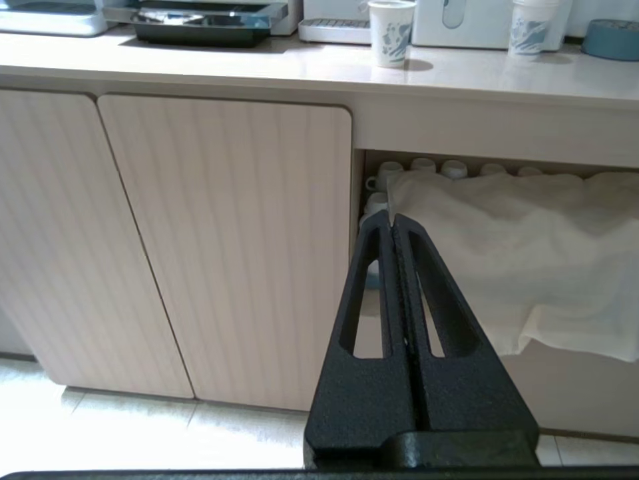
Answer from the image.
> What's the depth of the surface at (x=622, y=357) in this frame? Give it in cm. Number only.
83.7
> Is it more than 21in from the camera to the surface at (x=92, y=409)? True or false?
true
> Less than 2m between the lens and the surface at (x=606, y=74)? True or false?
true
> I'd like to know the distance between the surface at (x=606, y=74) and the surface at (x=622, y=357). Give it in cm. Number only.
56.1
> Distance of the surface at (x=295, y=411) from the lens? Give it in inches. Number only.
46.3
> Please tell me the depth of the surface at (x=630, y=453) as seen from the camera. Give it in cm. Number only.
103.2
